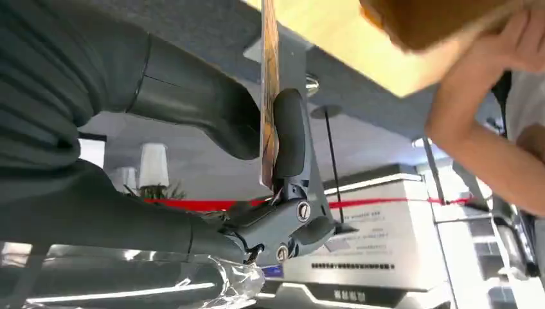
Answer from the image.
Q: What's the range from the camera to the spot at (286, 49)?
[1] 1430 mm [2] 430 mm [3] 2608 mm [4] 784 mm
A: 1
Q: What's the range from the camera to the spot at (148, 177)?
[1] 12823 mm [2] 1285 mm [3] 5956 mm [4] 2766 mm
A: 4
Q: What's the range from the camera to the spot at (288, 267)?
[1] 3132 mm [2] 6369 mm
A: 2
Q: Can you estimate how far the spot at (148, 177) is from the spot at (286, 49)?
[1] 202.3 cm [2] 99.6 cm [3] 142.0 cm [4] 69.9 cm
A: 1
